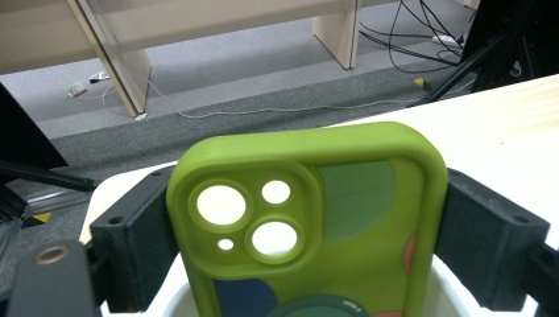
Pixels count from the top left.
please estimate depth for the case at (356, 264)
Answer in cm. Depth: 7.7cm.
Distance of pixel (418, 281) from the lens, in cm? I'd estimate 7.9cm.
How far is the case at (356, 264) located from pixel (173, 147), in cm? They're about 133.7cm apart.
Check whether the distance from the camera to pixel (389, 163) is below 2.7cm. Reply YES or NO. NO
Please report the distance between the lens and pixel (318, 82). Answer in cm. It's roughly 159.5cm from the lens.
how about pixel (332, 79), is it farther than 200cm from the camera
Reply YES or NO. NO
